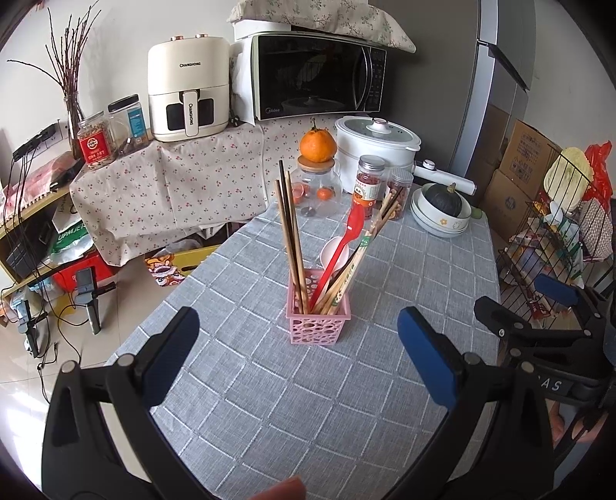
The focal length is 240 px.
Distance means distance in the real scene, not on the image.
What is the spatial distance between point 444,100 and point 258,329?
91.1cm

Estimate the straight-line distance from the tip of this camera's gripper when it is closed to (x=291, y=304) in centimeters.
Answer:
15.7

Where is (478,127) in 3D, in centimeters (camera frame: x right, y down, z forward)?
(60.3, -38.4, 54.6)

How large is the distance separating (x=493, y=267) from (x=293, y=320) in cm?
52.9

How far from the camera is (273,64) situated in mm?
470

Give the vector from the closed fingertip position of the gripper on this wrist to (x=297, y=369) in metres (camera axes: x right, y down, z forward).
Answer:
(0.000, 0.150, 0.180)

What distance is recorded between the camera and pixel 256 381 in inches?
11.54

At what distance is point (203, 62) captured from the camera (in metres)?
0.429

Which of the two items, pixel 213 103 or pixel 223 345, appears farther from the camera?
pixel 213 103

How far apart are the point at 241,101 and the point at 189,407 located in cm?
71.5

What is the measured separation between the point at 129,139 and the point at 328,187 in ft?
1.840

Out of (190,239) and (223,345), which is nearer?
(223,345)

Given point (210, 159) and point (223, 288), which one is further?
point (210, 159)

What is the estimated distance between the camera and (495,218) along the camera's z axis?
931mm

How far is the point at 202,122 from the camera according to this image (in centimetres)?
53.5

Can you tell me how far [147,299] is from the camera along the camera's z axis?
0.655 m

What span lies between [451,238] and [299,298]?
454 millimetres

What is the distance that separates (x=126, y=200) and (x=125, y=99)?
28.9 centimetres

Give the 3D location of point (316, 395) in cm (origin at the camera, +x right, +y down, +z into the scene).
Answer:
(2.6, 21.5, 28.1)

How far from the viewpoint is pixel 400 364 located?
0.310 m

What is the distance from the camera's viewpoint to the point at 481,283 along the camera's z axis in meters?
0.416

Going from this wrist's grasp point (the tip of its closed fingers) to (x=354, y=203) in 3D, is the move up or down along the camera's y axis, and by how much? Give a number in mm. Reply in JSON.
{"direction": "up", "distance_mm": 127}

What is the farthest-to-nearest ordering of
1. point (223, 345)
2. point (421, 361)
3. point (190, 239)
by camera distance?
point (190, 239) → point (223, 345) → point (421, 361)

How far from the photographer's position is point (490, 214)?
3.130 ft

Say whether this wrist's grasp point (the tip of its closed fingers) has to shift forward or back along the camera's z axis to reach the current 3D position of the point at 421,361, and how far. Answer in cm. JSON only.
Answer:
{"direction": "back", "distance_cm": 4.8}

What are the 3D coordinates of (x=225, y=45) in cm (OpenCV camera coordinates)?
(-19.3, -52.9, 44.9)

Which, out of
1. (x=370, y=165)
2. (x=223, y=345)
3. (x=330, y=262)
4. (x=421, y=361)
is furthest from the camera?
(x=370, y=165)
